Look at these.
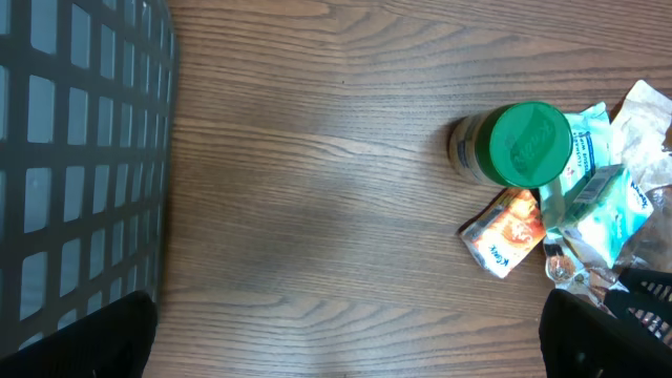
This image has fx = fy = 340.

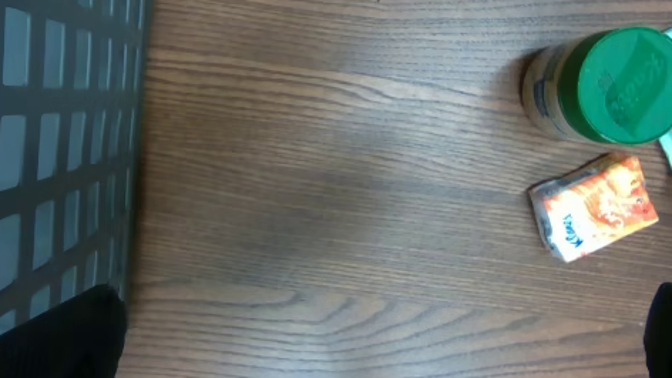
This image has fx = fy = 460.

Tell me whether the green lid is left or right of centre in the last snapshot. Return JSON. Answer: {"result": "right"}
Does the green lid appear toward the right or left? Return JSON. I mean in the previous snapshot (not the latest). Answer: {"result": "right"}
